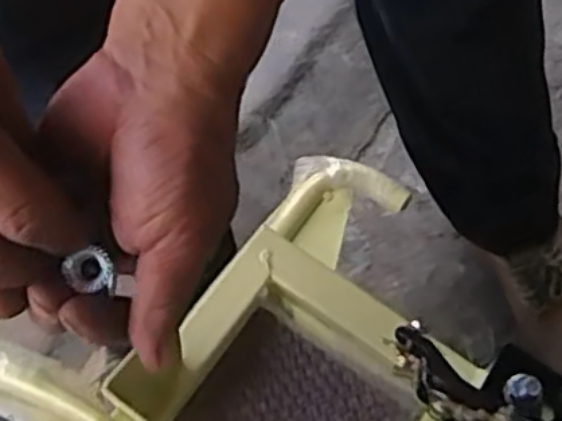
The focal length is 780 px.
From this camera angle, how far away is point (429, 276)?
81.0 cm

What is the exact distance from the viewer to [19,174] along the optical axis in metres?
0.29

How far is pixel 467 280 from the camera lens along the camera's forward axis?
79.8 cm

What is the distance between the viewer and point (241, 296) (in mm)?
478

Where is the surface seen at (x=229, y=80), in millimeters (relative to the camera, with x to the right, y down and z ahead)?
(-19, -51, 305)

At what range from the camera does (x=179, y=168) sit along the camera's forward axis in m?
0.30

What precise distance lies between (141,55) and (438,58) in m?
0.33

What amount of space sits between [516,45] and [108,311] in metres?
0.39

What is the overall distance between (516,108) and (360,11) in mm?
155

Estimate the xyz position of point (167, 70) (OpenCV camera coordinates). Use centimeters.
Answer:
(-4.2, -5.3, 30.0)

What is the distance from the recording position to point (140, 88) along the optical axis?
30.4 cm

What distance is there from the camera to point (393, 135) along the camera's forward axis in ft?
2.98

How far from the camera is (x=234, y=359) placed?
0.49 metres

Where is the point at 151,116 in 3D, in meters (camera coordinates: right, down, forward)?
(-0.048, -0.036, 0.303)

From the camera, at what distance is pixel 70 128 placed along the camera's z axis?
326 mm
